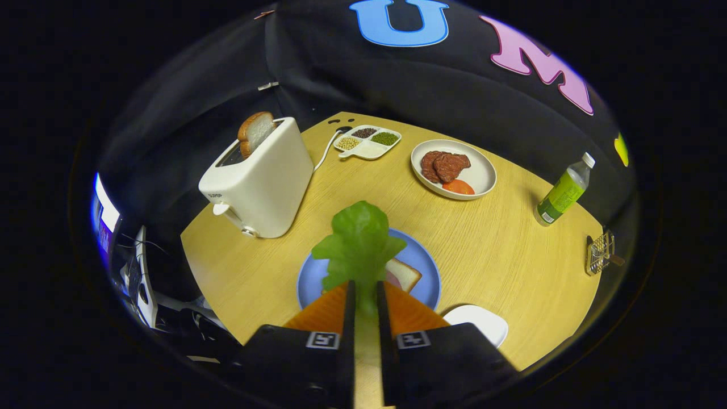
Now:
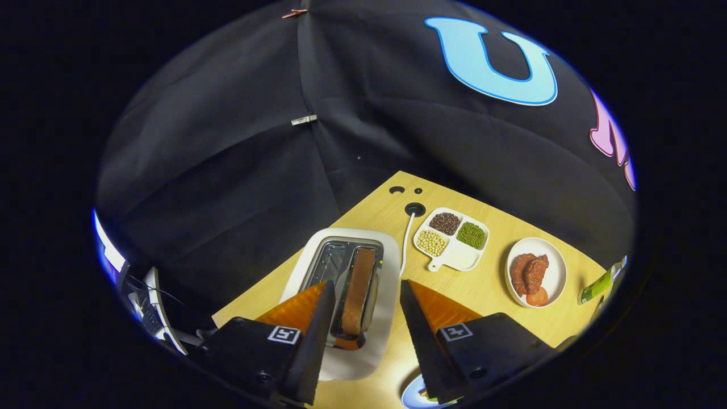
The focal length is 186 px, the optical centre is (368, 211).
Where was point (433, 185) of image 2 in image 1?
[365, 116]
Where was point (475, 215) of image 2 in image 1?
[393, 128]
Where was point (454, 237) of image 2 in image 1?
[367, 139]
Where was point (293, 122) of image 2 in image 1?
[259, 88]
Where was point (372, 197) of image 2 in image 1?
[314, 127]
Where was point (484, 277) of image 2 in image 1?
[392, 165]
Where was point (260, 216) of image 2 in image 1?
hidden
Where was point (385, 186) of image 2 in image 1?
[326, 120]
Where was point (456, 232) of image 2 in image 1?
[370, 136]
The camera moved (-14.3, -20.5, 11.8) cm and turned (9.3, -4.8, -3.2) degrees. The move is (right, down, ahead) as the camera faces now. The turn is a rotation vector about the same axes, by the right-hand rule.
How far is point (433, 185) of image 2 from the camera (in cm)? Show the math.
Match in image 1: (365, 116)
Lens distortion: too large to triangulate
Depth by eye ≈ 55.6 cm
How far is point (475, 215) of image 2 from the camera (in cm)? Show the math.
Match in image 1: (393, 128)
Lens distortion: too large to triangulate
Depth by eye ≈ 43.5 cm
